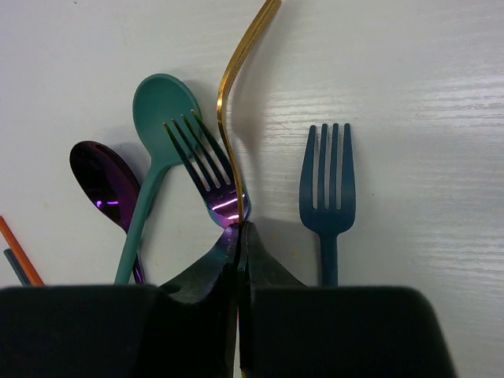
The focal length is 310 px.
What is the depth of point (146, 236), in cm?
18.4
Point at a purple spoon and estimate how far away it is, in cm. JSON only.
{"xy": [105, 177], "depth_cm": 16.6}
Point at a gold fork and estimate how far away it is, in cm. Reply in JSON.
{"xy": [268, 15], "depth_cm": 13.7}
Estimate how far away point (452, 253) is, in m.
0.13
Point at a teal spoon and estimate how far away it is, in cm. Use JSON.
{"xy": [163, 98], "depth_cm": 15.3}
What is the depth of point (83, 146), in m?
0.16
